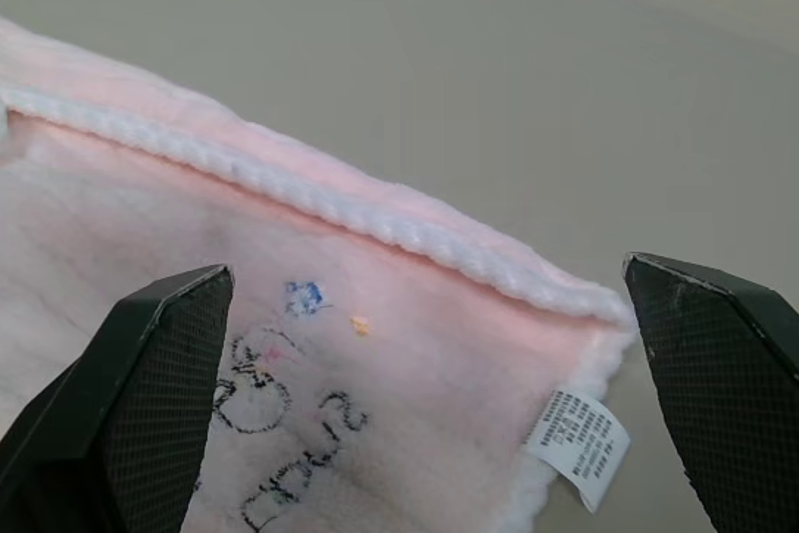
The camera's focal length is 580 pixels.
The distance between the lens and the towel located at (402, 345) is 6.4 inches.
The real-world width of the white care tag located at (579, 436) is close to 0.9 inches.
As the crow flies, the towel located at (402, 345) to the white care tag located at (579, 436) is 2.0 inches.
